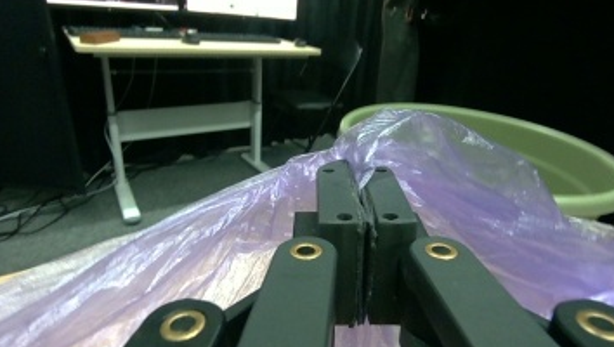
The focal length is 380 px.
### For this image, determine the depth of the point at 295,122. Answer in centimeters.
254.4

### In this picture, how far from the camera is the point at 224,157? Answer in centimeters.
238.7

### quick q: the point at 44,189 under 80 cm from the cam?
No.

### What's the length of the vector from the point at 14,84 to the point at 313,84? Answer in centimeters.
155.7

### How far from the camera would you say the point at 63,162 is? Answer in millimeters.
1565

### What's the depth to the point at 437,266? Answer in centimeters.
6.9

